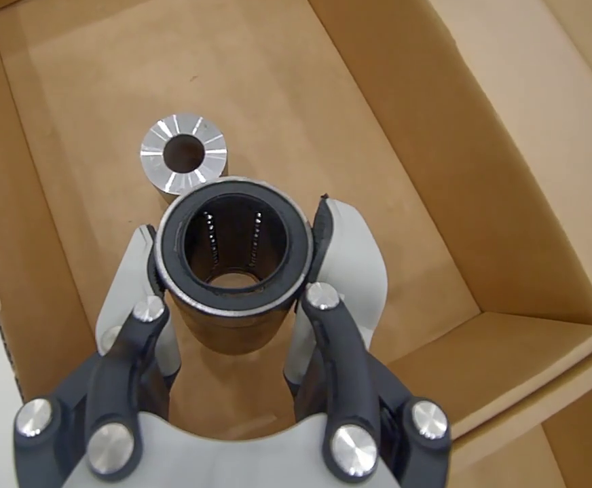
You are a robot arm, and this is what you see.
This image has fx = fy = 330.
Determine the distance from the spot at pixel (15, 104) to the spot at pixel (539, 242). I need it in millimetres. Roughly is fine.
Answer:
Best guess: 284 millimetres.
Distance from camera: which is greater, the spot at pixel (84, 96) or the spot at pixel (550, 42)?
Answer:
I'd go with the spot at pixel (550, 42).
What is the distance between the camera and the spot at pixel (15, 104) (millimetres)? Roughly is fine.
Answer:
166 millimetres.
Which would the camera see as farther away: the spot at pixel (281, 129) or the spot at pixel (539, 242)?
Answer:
Looks like the spot at pixel (281, 129).
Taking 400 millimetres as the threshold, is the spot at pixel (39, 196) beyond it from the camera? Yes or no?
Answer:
no
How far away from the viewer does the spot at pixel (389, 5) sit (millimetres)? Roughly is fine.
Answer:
157 millimetres.
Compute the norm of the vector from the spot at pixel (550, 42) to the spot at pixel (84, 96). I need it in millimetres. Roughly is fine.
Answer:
Roughly 308 millimetres in a straight line.
